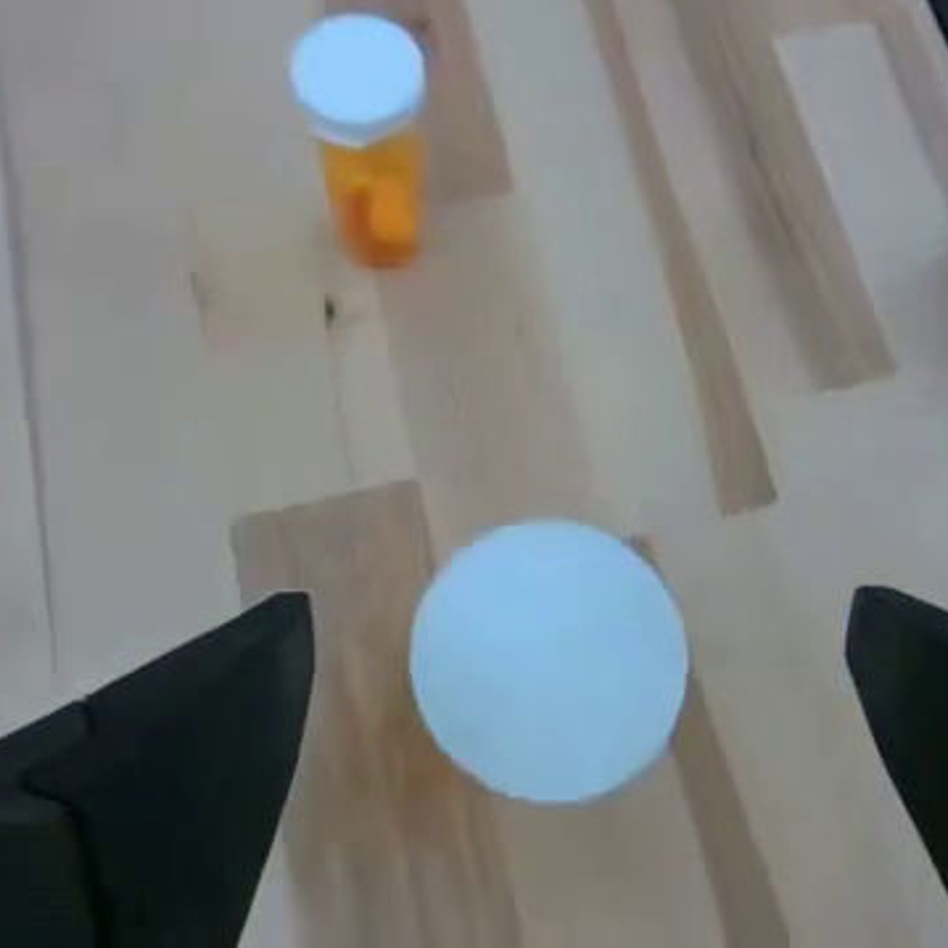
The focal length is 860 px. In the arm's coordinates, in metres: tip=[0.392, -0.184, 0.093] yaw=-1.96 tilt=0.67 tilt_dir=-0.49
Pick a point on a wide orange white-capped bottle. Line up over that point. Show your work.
Wide orange white-capped bottle: pixel (547, 661)
Going straight down, the gripper lands at: (552, 657)
Offset right in the picture ≈ 0.000 m
Offset up in the picture ≈ -0.001 m
Picture right, in the arm's axes = (cos(yaw), sin(yaw)) = (cos(-1.96), sin(-1.96)) = (-0.379, -0.925)
Picture up, in the arm's axes = (-sin(yaw), cos(yaw)) = (0.925, -0.379)
Move = offset right * picture right + offset up * picture up = 0.000 * (-0.379, -0.925) + (-0.001) * (0.925, -0.379) = (-0.001, 0.000) m
Target = tip + move = (0.392, -0.184) + (-0.001, 0.000) = (0.391, -0.184) m
Length of the move = sqrt((-0.001)^2 + 0.000^2) = 0.001 m
Lined up before the move (within 0.02 m)? 0.001 < 0.02, so yes
